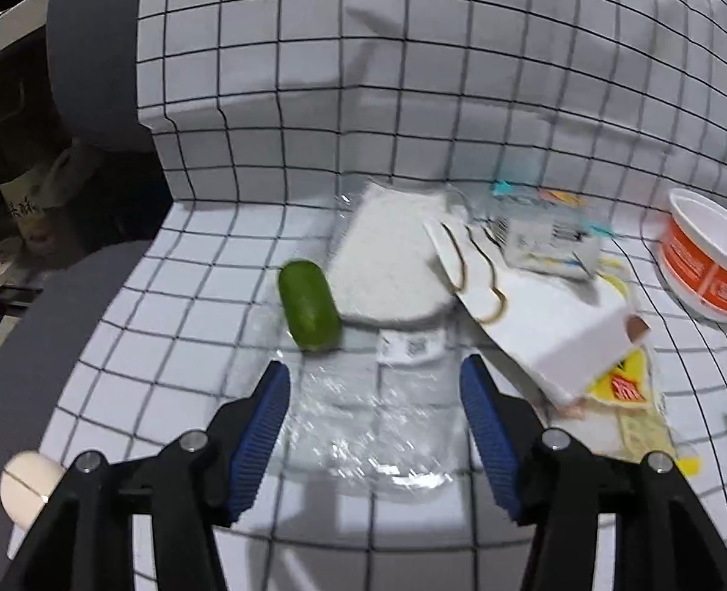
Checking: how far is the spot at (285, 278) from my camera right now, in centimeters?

Roughly 22.9 cm from the viewpoint.

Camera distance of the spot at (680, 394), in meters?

I'd estimate 0.190 m.

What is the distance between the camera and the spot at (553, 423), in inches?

Approximately 7.1 in.

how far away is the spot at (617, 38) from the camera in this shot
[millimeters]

The depth is 210 mm.

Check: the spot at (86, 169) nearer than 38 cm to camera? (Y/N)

N.

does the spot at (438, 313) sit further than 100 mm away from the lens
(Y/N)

Y.

